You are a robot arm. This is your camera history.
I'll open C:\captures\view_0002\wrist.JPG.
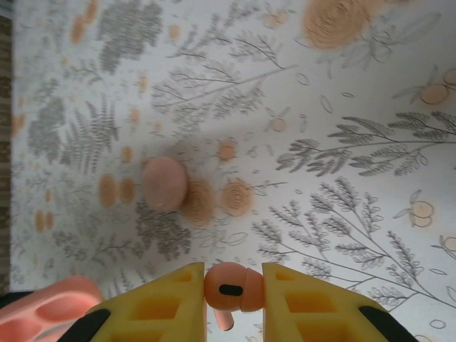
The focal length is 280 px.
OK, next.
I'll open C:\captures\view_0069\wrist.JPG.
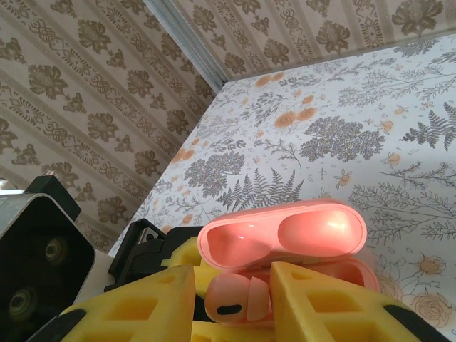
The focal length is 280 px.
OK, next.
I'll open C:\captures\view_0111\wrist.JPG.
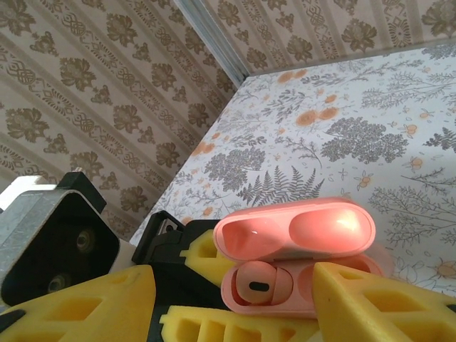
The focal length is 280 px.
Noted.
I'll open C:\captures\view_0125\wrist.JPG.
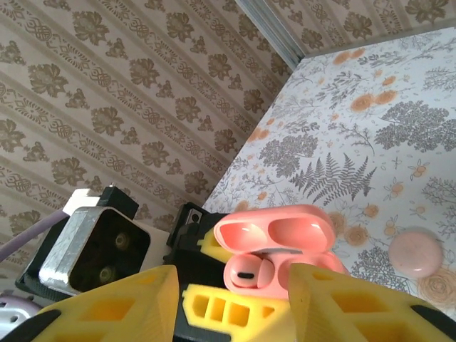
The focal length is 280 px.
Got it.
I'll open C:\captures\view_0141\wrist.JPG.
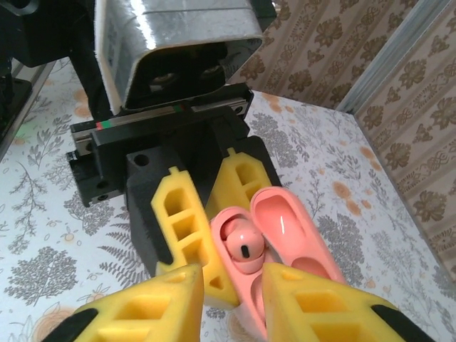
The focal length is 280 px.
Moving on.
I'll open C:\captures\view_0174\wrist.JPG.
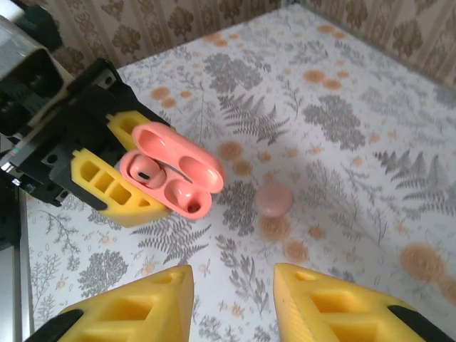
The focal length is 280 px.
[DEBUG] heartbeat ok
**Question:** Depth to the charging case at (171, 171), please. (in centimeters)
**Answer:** Around 16.8 centimetres.

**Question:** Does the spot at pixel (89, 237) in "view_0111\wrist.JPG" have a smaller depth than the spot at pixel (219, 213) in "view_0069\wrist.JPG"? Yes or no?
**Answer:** Yes.

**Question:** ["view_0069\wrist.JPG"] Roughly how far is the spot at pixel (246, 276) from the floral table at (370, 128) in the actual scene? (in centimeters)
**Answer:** Around 35.5 centimetres.

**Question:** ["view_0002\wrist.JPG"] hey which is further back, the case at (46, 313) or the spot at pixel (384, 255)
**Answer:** The spot at pixel (384, 255).

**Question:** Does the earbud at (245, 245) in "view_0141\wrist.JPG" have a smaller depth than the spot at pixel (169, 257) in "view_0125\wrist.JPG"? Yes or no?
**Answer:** Yes.

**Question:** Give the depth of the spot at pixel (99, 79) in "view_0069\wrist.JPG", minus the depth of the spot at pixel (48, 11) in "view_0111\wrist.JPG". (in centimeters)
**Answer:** 8.7 centimetres.

